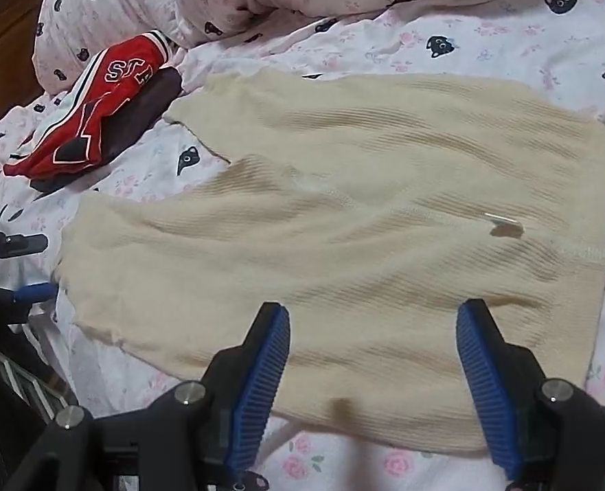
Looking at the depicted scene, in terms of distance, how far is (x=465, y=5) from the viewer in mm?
356

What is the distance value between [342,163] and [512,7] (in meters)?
0.26

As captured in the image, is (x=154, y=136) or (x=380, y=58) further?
(x=154, y=136)

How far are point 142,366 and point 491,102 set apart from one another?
27.8 centimetres

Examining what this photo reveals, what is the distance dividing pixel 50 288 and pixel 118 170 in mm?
146

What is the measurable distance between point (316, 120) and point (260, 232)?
11.3 centimetres

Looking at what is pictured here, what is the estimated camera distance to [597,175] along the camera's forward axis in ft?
0.58

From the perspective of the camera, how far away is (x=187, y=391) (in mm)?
85

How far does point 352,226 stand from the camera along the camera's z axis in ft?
0.73

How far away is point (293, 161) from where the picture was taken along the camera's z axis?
29.5 cm

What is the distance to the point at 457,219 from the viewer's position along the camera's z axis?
195 mm

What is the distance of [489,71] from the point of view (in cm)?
28.0

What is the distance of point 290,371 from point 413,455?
0.219 feet

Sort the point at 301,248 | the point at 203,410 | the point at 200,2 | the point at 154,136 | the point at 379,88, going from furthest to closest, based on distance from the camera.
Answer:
the point at 200,2 > the point at 154,136 > the point at 379,88 > the point at 301,248 > the point at 203,410

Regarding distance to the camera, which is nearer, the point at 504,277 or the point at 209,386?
the point at 209,386

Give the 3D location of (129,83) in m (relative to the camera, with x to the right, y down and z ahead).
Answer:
(-0.217, -0.188, 0.456)

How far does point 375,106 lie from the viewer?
28.8cm

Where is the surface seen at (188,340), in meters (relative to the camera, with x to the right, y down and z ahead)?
(-0.064, 0.053, 0.225)

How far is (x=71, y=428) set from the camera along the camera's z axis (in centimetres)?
7.2

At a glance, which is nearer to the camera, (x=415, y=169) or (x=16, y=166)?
(x=415, y=169)

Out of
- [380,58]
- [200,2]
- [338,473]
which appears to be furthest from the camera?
[200,2]

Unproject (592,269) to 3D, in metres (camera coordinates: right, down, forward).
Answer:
(0.125, 0.014, 0.153)

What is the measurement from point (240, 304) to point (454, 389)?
4.59 inches
